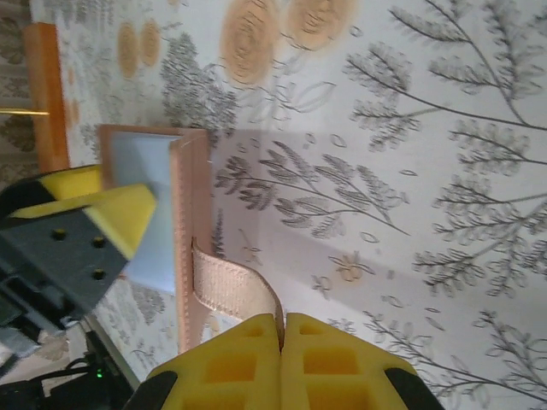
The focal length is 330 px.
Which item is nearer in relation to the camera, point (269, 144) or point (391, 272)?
point (391, 272)

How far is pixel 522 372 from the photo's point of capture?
3.53 inches

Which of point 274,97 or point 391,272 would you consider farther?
point 274,97

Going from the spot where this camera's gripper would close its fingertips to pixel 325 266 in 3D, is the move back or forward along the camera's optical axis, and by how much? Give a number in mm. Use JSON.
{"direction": "forward", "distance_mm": 43}

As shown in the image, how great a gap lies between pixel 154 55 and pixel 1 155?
506 millimetres

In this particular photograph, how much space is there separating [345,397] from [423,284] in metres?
0.060

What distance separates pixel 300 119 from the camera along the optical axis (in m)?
0.135

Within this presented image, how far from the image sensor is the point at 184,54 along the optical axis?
192mm

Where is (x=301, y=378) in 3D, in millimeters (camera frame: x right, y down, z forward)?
(5, 32, 61)

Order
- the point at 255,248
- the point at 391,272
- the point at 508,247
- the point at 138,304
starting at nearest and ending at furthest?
1. the point at 508,247
2. the point at 391,272
3. the point at 255,248
4. the point at 138,304

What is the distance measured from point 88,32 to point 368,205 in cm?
32.7

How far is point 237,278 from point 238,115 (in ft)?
0.279

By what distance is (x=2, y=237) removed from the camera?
0.145 meters

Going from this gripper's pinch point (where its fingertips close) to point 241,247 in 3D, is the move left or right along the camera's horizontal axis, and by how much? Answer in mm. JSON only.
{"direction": "left", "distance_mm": 20}

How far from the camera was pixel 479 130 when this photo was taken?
89mm

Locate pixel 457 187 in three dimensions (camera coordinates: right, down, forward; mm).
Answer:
(52, -5, 95)

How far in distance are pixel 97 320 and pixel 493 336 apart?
0.499m

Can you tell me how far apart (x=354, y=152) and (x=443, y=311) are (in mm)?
59

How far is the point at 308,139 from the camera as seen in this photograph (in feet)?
0.437

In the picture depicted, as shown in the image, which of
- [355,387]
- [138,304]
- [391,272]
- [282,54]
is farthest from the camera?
[138,304]

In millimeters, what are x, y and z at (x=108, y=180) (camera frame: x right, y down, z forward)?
(-107, -15, 212)

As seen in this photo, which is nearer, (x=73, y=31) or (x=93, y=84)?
(x=93, y=84)

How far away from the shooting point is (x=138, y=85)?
0.245m

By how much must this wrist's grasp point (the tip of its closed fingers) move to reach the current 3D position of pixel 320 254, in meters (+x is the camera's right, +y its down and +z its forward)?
(0.017, -0.015, 0.044)

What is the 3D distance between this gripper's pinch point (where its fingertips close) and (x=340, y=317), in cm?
4.9

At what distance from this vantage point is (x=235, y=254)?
0.600 ft

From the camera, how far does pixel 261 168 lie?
15.7 cm
